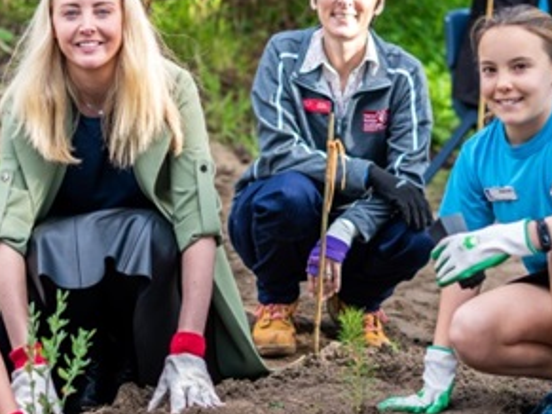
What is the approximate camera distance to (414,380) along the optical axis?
475 cm

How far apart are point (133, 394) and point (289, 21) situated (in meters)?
5.16

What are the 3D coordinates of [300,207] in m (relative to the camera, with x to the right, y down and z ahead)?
(0.08, 0.00, 5.10)

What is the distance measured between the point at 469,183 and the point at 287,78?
118 centimetres

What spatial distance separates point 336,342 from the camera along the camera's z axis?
5118 mm

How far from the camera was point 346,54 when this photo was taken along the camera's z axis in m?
5.21

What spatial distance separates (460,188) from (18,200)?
1226 mm

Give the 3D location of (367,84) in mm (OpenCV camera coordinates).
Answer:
(288, -387, 5208)

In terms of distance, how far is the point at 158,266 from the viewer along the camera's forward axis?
4.55m

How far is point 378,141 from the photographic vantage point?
5287 mm

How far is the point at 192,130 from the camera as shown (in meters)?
4.67

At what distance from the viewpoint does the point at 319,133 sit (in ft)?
17.4

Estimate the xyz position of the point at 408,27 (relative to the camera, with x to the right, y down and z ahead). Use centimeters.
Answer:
(82, -110, 1015)

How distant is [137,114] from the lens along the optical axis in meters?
4.50

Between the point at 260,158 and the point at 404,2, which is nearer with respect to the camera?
the point at 260,158

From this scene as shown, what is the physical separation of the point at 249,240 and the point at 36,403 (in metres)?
1.29

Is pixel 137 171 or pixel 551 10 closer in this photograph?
pixel 137 171

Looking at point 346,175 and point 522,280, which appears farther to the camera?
point 346,175

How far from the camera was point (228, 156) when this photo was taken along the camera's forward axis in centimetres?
823

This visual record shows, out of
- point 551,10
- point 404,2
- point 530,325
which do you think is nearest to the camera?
point 530,325

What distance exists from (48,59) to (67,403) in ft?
3.23

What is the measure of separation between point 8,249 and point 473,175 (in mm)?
1279

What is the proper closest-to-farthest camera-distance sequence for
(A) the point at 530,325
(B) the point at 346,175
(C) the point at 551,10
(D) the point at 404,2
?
(A) the point at 530,325
(B) the point at 346,175
(C) the point at 551,10
(D) the point at 404,2
